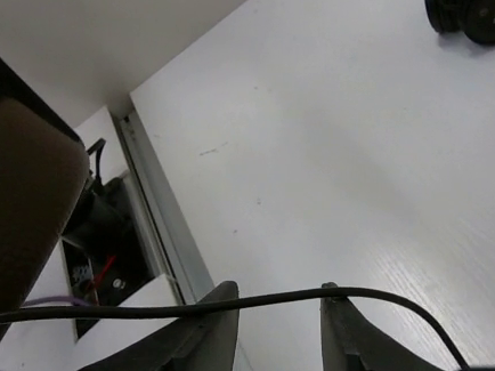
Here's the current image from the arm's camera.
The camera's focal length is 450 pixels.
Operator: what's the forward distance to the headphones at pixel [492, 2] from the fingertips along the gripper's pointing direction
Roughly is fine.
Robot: 35 cm
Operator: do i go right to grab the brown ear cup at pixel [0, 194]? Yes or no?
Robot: no
